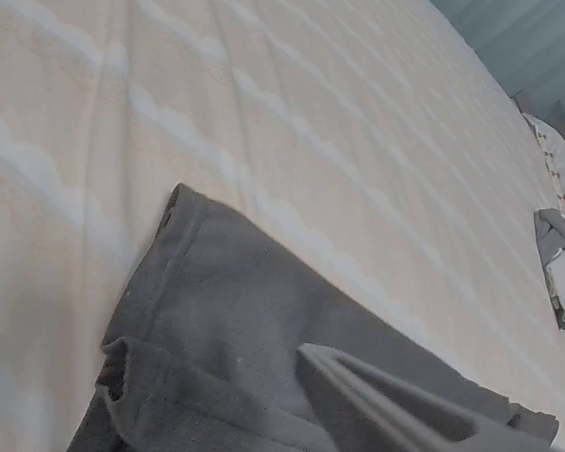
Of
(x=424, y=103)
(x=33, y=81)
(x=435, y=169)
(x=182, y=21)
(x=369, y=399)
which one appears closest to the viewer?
(x=369, y=399)

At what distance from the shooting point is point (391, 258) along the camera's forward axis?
0.28 m

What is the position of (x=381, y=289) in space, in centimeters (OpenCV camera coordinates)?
(6.8, 4.3, 25.6)

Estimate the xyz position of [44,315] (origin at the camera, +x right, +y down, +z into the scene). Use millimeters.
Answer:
(-82, 35, 107)

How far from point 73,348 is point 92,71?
0.13 m

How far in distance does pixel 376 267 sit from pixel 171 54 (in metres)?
0.20

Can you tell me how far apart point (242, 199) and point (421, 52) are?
1.858 feet

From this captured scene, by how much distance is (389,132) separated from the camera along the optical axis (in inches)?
14.01

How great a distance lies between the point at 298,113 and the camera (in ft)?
0.85

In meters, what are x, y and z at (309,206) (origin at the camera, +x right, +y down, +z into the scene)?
(0.017, -0.012, 0.230)

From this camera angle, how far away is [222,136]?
0.20 m

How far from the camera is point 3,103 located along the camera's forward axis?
11.3 cm

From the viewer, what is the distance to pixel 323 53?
0.33 meters

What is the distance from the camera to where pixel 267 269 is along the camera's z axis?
0.17m

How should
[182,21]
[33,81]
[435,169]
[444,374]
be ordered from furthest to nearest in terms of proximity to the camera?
[435,169], [444,374], [182,21], [33,81]

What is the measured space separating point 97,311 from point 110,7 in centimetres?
17.7

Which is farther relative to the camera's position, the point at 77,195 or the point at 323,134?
the point at 323,134

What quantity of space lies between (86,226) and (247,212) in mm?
87

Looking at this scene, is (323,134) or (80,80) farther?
(323,134)

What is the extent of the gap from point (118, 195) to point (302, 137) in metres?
0.15

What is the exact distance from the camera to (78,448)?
9.9cm

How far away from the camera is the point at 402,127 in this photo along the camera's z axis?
381 mm

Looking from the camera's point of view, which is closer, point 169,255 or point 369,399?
point 369,399
